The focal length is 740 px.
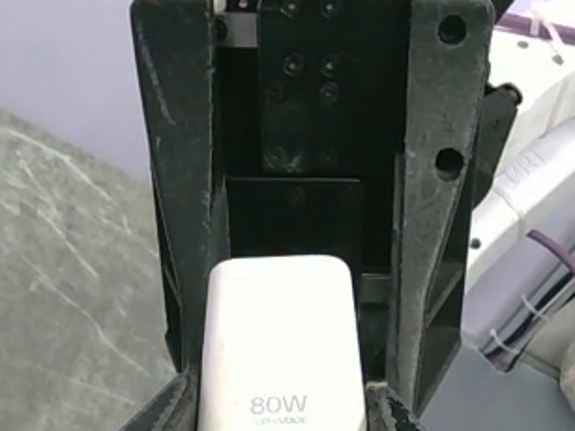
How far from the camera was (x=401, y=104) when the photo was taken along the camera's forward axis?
19.8cm

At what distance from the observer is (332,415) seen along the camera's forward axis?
0.403ft

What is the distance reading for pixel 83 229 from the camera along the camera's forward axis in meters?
0.62

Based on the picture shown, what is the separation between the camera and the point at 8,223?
575 mm

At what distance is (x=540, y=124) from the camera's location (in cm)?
38.3

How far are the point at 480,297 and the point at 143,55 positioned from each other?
2.294 feet

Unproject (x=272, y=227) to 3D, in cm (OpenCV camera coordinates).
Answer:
(-0.4, 0.4, 21.3)

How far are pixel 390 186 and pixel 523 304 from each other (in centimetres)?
66.2

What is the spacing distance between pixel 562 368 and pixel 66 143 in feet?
2.05

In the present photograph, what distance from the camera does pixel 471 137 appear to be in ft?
0.60

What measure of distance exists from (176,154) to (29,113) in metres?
0.61

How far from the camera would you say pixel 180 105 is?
0.620 feet

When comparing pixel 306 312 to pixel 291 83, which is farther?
pixel 291 83

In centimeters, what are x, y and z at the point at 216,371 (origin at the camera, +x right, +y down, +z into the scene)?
(-1.3, 2.9, 13.2)

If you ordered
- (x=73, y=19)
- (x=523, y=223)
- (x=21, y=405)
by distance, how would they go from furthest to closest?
(x=73, y=19) > (x=523, y=223) > (x=21, y=405)

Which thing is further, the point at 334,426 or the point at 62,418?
the point at 62,418

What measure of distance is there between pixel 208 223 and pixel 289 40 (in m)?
0.06

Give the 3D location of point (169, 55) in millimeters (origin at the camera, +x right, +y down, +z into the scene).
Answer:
(-29, -39, 191)

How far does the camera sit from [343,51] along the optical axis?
19.8cm

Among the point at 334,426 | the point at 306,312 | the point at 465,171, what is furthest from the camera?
the point at 465,171

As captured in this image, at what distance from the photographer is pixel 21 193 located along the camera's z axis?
61.8cm

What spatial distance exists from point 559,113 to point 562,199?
105 millimetres
